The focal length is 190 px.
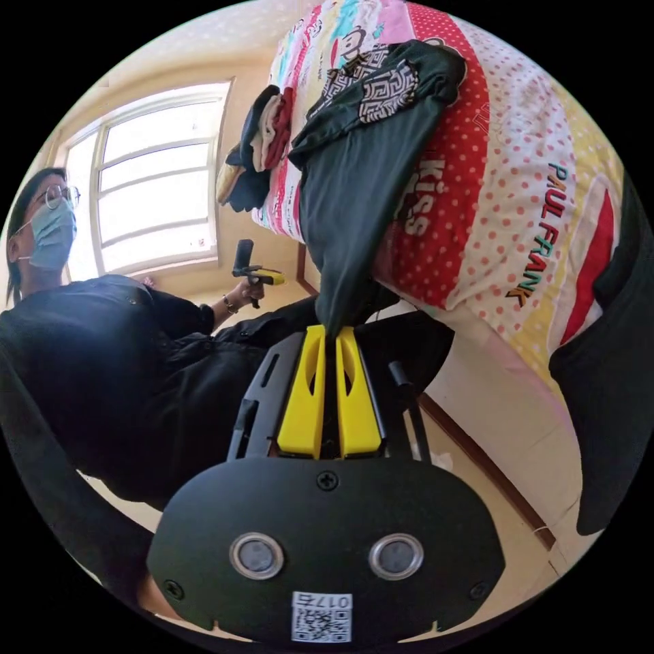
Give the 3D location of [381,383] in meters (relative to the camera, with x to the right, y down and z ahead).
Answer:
(0.026, 0.022, 0.080)

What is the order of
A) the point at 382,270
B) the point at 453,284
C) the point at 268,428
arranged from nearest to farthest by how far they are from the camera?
1. the point at 268,428
2. the point at 453,284
3. the point at 382,270

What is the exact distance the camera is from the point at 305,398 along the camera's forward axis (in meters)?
0.07

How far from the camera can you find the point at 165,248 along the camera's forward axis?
1392 mm

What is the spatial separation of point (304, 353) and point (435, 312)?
0.25 metres

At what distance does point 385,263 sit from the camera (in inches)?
12.70

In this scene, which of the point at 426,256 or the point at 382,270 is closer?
the point at 426,256

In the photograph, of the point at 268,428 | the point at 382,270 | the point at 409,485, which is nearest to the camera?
the point at 409,485

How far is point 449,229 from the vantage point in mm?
198

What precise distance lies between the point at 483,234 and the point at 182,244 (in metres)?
2.16

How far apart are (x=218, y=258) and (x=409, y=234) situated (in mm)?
1944

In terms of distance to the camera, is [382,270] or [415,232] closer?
[415,232]

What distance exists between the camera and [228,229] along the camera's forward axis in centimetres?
155.4

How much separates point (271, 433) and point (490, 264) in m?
0.26

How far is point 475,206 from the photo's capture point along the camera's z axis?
0.16 metres

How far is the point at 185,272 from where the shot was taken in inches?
61.75

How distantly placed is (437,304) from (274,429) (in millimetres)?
276

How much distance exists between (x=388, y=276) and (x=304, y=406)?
0.32m

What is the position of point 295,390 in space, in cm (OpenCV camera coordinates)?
(-1.2, 2.4, 7.7)

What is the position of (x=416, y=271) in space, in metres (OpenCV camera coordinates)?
(0.144, -0.094, 0.266)

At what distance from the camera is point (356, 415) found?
0.07m

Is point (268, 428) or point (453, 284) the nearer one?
point (268, 428)

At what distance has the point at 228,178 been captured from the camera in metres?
0.71
